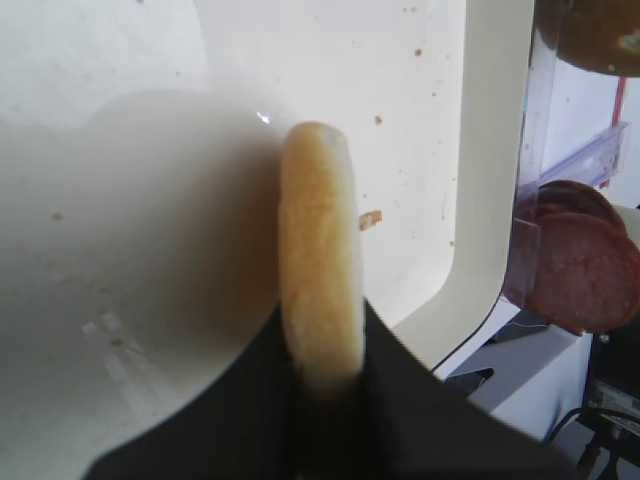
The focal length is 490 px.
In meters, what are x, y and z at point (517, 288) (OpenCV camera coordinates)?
(0.102, 0.037, 0.255)

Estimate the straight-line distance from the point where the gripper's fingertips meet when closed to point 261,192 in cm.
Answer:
5.1

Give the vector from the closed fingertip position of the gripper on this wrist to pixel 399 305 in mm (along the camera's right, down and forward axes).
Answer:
(35, 13, 106)

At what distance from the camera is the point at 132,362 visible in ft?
0.458

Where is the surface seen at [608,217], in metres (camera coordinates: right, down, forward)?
(0.139, 0.000, 0.238)

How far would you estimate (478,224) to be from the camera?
233mm

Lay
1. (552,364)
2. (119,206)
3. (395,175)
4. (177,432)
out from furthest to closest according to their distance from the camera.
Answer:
(552,364), (395,175), (119,206), (177,432)

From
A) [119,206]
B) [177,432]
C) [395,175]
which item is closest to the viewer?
[177,432]

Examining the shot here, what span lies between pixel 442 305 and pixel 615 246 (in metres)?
0.080

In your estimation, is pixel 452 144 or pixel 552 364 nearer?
pixel 452 144

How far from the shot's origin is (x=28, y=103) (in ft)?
0.341

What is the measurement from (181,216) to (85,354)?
0.043 metres

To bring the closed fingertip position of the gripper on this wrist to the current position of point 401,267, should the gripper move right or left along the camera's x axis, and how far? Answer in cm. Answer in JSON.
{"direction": "right", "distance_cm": 3.5}

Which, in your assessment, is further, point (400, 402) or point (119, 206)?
point (119, 206)

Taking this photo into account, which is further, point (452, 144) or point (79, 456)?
point (452, 144)

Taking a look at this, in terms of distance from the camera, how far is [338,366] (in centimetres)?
8.5

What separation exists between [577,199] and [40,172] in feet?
0.767

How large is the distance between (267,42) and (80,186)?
0.062 meters

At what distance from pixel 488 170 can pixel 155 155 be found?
0.489 feet

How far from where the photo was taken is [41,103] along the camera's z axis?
105 millimetres

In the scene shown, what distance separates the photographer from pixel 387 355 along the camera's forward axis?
8.6 cm

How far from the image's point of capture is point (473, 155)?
218 mm

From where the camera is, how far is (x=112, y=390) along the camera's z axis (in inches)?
5.45

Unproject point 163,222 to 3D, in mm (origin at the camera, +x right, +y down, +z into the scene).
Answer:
(-43, 1, 132)

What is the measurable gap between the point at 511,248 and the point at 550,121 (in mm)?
84

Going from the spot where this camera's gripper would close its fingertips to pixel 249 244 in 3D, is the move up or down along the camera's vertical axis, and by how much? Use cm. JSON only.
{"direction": "up", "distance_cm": 1.9}

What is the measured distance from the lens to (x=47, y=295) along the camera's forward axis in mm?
118
